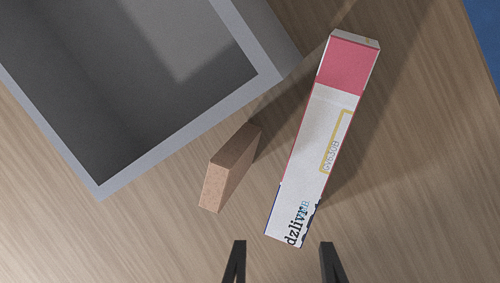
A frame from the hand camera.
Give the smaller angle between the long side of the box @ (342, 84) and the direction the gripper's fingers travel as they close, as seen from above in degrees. 76°
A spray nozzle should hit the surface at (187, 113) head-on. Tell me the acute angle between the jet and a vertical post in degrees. 0°
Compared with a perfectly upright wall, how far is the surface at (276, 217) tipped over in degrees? 90°
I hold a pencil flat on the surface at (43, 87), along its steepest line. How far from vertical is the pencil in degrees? 0°
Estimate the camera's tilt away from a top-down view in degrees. 27°
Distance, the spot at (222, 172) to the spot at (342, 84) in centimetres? 8 cm
